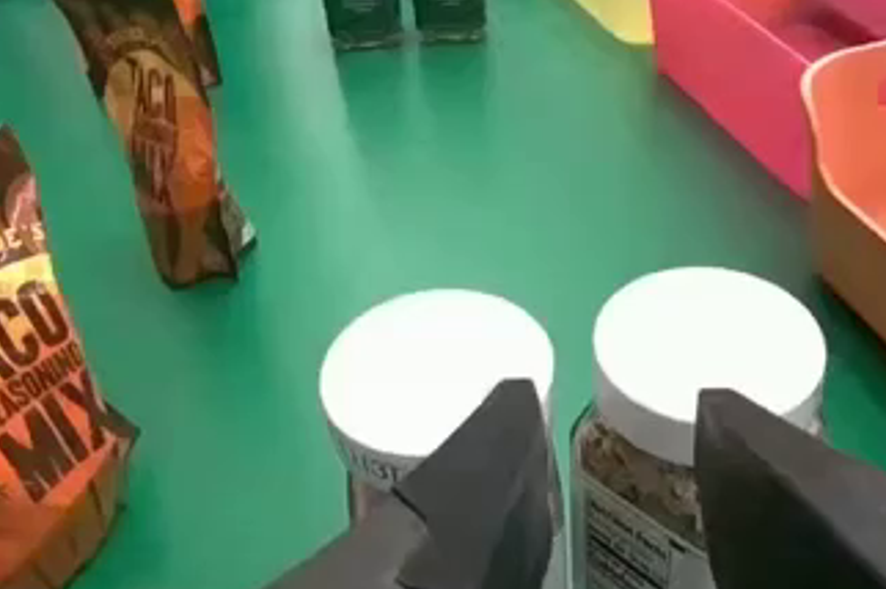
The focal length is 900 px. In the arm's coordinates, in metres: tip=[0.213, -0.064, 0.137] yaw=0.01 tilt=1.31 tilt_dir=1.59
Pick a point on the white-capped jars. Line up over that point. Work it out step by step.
White-capped jars: pixel (647, 549)
Going straight down, the gripper lands: below the picture
Error right in the picture ≈ 0.009 m
Error up in the picture ≈ 0.040 m
Picture right, in the arm's axes = (cos(yaw), sin(yaw)) = (cos(0.01), sin(0.01)) = (1.000, 0.010)
Picture up, in the arm's axes = (-sin(yaw), cos(yaw)) = (-0.010, 1.000)
Move = error right · picture right + error up · picture up = 0.009 · (1.000, 0.010) + 0.040 · (-0.010, 1.000) = (0.009, 0.040) m
Goal = tip + move = (0.213, -0.064) + (0.009, 0.040) = (0.222, -0.024) m
Distance to move = √(0.009² + 0.040²) = 0.041 m
Lined up before the move (within 0.02 m)? 0.041 ≥ 0.02, so no
